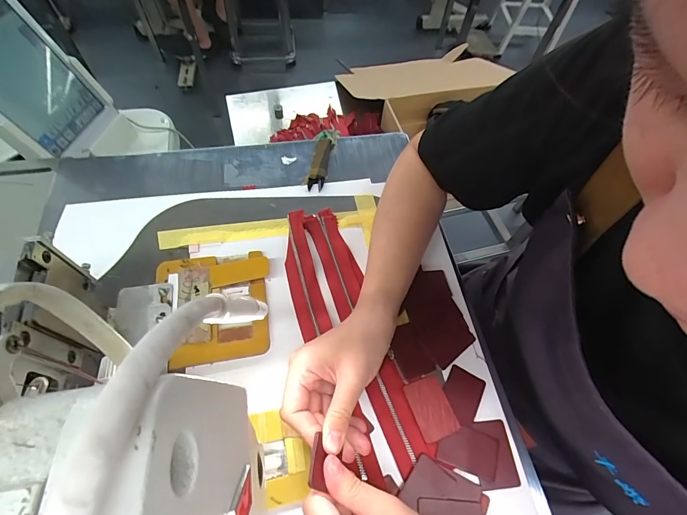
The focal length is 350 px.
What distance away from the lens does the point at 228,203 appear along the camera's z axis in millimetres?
421

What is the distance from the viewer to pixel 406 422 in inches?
12.31

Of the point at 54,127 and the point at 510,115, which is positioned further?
the point at 54,127

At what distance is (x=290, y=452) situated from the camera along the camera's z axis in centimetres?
29.1

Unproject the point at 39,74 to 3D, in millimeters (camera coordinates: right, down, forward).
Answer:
(-426, -256, 485)

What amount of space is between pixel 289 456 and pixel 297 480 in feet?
0.061

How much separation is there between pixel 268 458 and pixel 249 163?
0.342 meters

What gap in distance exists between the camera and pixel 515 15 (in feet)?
7.242

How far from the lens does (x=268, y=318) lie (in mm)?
354

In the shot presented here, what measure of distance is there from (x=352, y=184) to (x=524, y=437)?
36.9cm

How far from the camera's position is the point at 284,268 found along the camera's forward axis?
0.381 metres

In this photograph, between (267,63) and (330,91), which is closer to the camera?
(330,91)

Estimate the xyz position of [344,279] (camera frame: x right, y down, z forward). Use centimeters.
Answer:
(0.0, 2.3, 37.2)

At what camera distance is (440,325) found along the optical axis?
1.180 feet

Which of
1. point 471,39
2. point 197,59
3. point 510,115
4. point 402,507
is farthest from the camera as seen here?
point 471,39

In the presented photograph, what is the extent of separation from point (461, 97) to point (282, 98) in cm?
49.7

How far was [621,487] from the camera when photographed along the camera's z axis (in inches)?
9.79

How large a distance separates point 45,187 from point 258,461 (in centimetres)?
43.1

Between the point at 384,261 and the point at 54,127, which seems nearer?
the point at 384,261

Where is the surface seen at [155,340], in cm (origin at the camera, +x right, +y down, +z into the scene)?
(-4.6, 2.0, 8.5)

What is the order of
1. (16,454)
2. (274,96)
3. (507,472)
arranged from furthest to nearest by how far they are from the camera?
(274,96)
(507,472)
(16,454)

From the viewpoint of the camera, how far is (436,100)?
35.10 inches

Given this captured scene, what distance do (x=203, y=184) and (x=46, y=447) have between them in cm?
39.8
